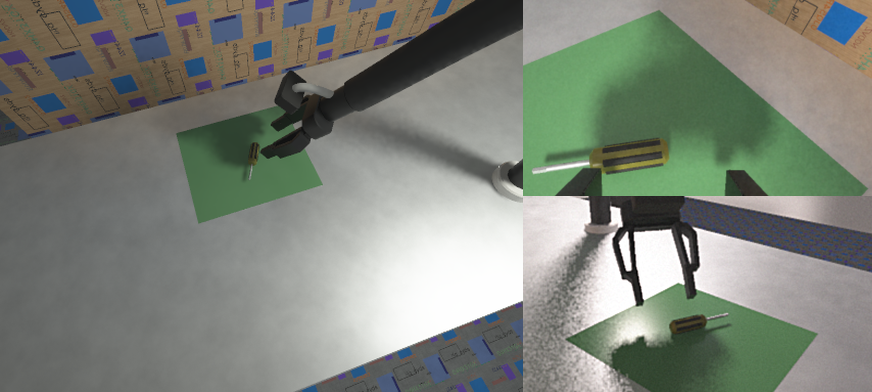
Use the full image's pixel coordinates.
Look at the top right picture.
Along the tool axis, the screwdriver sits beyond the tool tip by 3.1 centimeters.
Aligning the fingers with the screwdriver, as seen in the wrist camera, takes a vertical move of 0.6 centimeters up.
